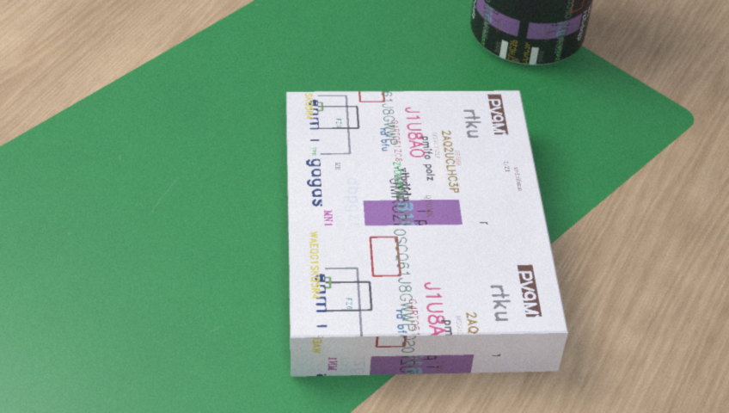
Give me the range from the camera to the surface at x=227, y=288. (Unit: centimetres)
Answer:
66.5
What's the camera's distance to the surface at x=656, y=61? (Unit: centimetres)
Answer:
80.3
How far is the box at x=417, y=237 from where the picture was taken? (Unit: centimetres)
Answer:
65.0
